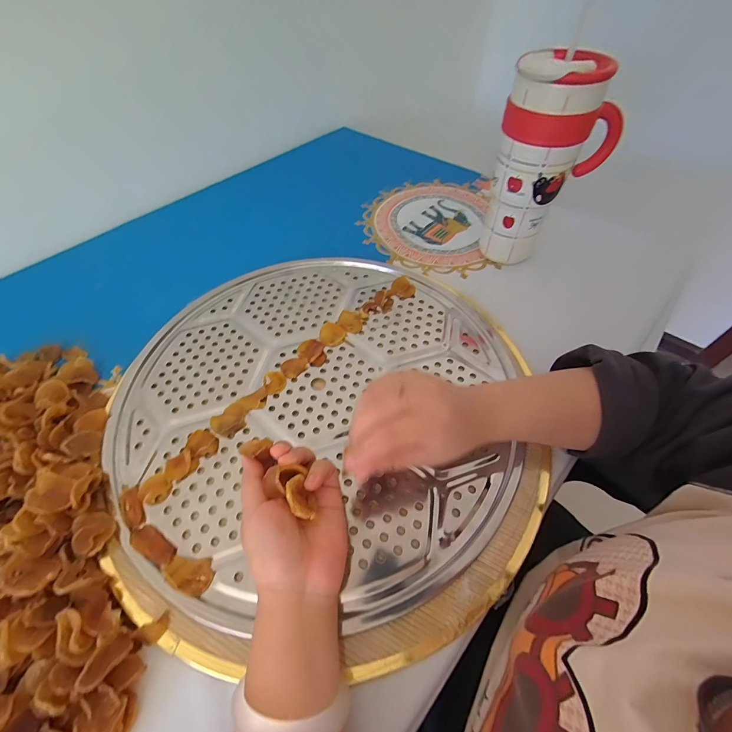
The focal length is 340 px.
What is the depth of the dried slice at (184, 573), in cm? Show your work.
Opposite edges: (161, 573), (214, 573)
Actual span: about 4.5 cm
Span in the image = 214 - 161 = 53 px
Depth = focal length * actual span / span in the image = 340 * 4.5 / 53 = 28.9 cm
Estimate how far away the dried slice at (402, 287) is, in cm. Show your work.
Opposite edges: (389, 290), (415, 290)
Actual span: about 3.9 cm
Span in the image = 415 - 389 = 26 px
Depth = focal length * actual span / span in the image = 340 * 3.9 / 26 = 51.0 cm
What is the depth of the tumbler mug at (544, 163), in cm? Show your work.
Opposite edges: (562, 48), (522, 261)
Actual span: about 29.7 cm
Span in the image = sqrt((562 - 522)^2 + (261 - 48)^2) = 217 px
Depth = focal length * actual span / span in the image = 340 * 29.7 / 217 = 46.5 cm
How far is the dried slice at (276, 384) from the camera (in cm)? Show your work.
Opposite edges: (273, 371), (273, 395)
Actual span: about 2.8 cm
Span in the image = 395 - 371 = 24 px
Depth = focal length * actual span / span in the image = 340 * 2.8 / 24 = 39.7 cm
